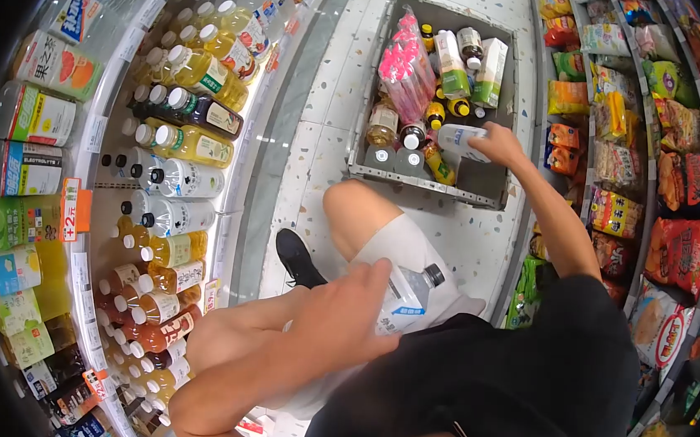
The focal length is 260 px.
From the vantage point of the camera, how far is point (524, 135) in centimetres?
82.5

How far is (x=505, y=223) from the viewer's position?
85.5 centimetres

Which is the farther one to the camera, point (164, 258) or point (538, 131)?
point (538, 131)

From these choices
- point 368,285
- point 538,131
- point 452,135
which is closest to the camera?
point 368,285

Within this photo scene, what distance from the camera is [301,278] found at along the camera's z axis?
0.783m

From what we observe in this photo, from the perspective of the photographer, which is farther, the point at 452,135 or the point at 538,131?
the point at 538,131

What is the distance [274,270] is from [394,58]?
0.770m

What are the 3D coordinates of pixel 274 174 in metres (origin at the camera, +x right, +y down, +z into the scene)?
(-0.268, -0.154, 0.872)

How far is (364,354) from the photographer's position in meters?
0.265

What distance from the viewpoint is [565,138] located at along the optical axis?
65.0 cm

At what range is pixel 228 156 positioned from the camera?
587 mm

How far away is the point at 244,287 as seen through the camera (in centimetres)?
91.0

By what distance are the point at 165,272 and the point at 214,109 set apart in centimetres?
38.2

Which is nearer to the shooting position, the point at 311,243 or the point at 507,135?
the point at 507,135

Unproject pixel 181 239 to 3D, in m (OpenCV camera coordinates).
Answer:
(-0.402, 0.049, 0.512)

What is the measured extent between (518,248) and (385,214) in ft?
2.093

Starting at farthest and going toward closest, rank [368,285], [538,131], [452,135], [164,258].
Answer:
[538,131] → [452,135] → [164,258] → [368,285]

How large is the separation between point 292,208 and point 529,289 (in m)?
0.898

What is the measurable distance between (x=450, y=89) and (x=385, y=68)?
27.0 cm

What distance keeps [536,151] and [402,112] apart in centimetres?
61.9

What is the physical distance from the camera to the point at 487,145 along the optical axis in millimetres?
488

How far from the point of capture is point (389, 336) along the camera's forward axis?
0.974 ft

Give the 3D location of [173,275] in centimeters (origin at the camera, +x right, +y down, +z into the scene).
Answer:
(-41.9, 13.2, 48.7)
